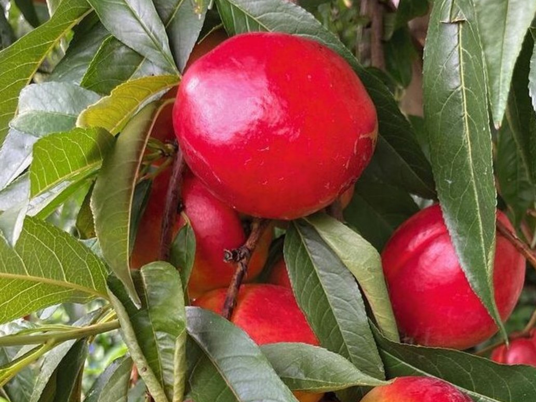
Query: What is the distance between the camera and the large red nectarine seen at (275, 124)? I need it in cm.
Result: about 38.4 centimetres
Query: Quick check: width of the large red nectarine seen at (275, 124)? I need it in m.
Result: about 0.070 metres
